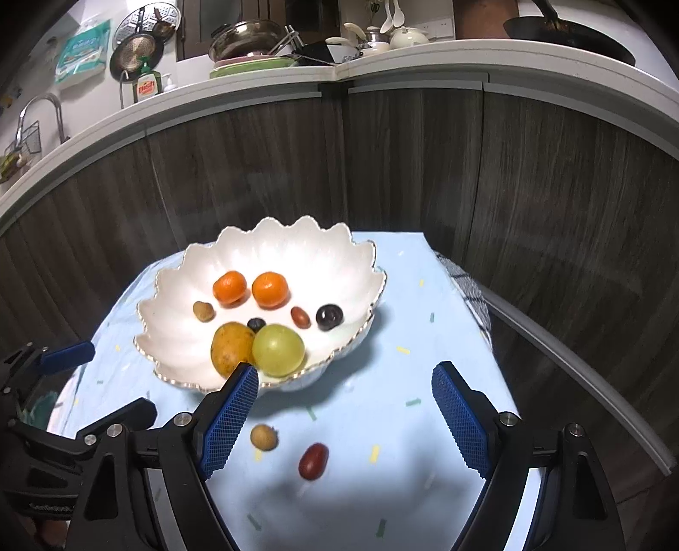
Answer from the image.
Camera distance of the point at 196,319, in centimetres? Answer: 30.1
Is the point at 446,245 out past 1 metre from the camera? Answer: nope
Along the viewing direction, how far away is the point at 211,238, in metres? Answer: 0.557
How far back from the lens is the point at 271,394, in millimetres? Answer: 226
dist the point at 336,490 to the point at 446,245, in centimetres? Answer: 41.2
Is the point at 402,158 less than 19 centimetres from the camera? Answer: nope
